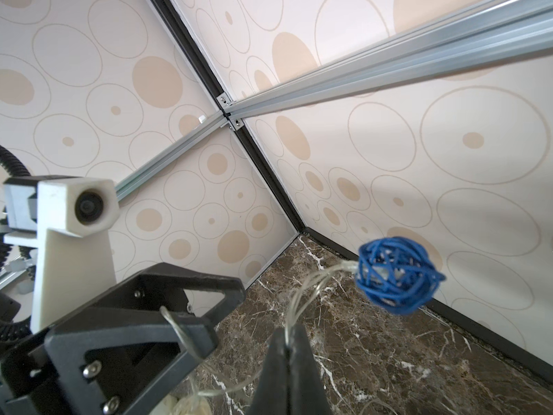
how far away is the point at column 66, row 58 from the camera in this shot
About 488 mm.

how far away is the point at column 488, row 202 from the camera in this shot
About 246 mm.

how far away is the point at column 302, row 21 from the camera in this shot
About 281 mm.

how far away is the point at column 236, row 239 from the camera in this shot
About 751 mm.

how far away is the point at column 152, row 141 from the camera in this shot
About 588 mm.

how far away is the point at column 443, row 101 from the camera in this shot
About 216 mm.

